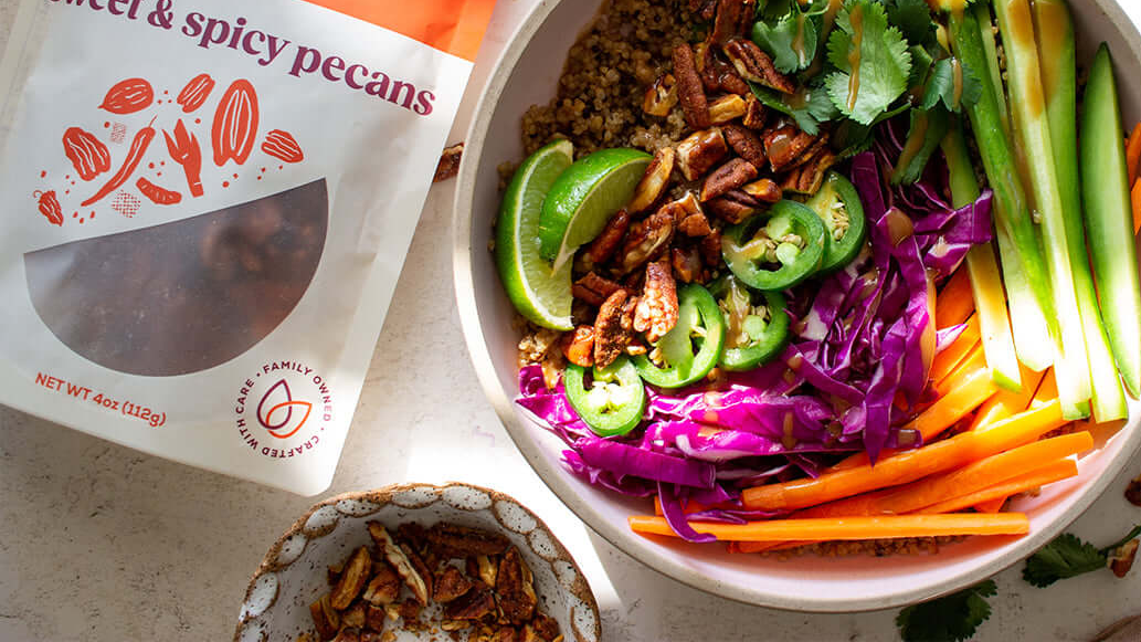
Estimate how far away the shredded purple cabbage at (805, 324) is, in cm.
49.1
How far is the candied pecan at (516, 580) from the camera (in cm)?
51.8
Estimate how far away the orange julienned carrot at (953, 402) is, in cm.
49.2
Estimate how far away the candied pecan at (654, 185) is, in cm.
49.6
